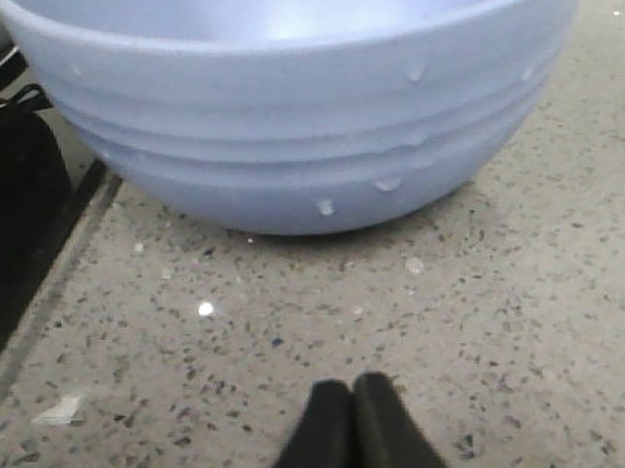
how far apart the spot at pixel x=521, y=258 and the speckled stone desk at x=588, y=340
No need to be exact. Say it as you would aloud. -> thirty-two millimetres
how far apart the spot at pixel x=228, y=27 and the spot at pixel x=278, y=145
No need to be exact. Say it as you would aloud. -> one hundred twenty-seven millimetres
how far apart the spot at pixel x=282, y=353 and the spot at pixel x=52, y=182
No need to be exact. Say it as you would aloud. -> one hundred four millimetres
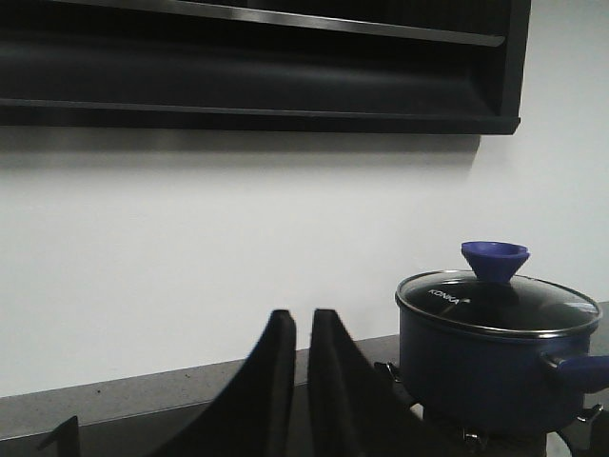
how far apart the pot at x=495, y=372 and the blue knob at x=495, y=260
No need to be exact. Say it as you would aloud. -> ninety-five millimetres
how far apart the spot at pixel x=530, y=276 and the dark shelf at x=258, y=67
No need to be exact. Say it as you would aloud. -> five hundred sixty-one millimetres
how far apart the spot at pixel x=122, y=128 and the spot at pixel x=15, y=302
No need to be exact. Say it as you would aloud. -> two hundred twenty-six millimetres
